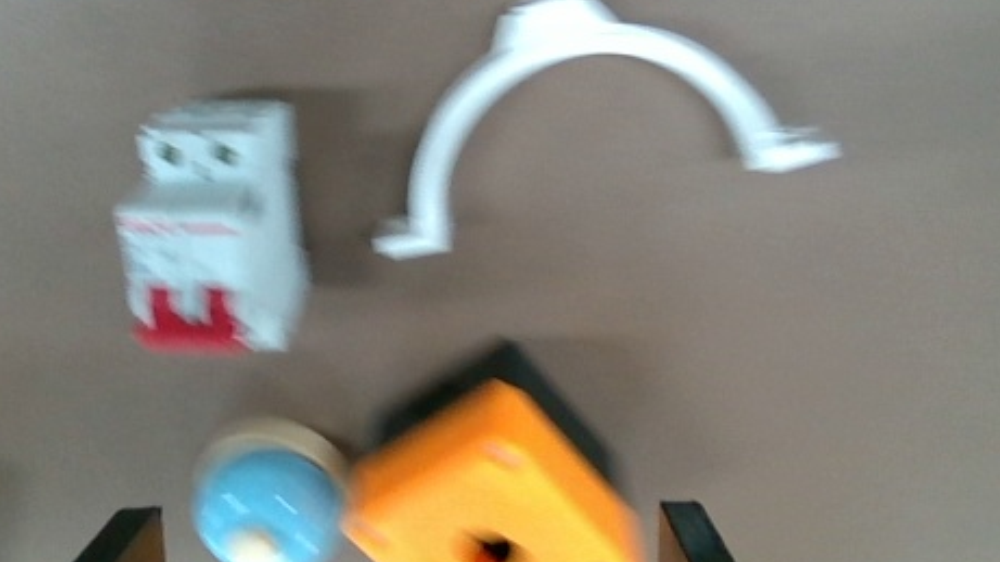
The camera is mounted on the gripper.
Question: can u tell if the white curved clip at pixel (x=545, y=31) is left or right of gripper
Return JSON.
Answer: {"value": "right"}

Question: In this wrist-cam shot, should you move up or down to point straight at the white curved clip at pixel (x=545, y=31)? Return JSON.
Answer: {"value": "up"}

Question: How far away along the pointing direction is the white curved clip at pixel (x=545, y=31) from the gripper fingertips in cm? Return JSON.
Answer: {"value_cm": 11.3}

